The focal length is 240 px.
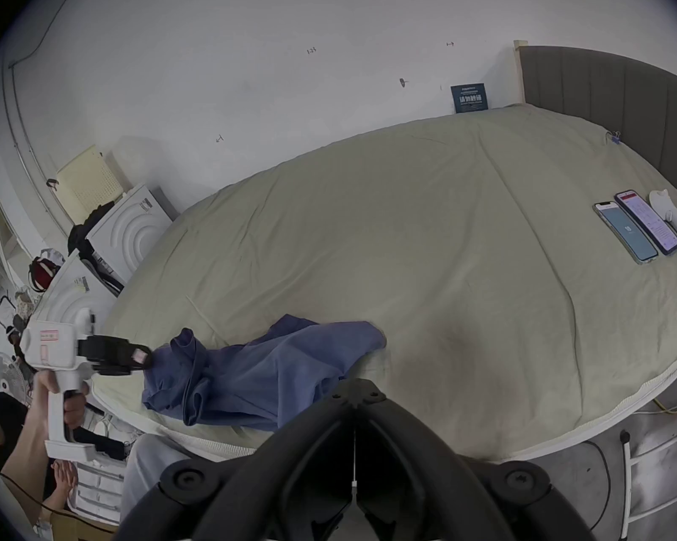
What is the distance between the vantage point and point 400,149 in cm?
63.9

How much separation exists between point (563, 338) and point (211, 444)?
48.3cm

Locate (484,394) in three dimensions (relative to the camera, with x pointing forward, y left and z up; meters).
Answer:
(0.180, -0.138, -0.118)

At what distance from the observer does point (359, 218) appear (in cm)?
44.8

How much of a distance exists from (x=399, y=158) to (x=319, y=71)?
0.712 meters

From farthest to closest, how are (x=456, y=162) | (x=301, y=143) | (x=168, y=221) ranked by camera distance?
(x=168, y=221)
(x=301, y=143)
(x=456, y=162)

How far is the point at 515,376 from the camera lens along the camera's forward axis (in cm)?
17.6

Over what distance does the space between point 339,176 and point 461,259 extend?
0.451 meters

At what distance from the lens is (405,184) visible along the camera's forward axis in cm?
48.1

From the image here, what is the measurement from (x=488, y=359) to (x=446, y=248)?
0.172m

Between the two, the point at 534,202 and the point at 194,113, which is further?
the point at 194,113

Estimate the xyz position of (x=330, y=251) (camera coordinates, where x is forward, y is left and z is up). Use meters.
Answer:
(0.415, 0.015, 0.034)

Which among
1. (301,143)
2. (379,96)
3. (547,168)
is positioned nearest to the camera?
(547,168)

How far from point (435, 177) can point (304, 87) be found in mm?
885

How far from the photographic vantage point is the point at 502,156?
43.4 cm

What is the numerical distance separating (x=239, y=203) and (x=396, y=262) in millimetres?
704

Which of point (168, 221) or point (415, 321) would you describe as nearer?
point (415, 321)

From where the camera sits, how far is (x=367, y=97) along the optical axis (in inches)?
36.69

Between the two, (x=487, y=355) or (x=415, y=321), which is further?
(x=415, y=321)

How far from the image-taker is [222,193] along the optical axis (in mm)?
1106

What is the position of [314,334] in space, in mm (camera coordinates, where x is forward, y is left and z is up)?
(248, 26, -68)

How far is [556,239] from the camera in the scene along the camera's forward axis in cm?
25.0

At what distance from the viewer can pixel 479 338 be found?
0.220 metres
